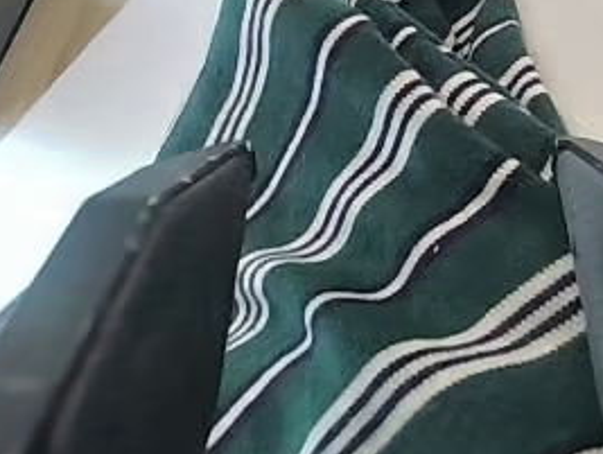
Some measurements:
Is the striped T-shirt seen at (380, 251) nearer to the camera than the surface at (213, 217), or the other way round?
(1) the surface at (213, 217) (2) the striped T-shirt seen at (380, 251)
1

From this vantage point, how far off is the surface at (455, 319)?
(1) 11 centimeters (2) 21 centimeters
1

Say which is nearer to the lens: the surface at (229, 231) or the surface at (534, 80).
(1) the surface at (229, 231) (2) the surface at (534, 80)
1

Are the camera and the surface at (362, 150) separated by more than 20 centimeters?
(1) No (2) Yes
1

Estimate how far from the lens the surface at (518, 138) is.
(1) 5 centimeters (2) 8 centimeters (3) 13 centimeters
3

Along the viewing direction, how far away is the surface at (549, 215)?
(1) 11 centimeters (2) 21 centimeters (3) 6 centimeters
1

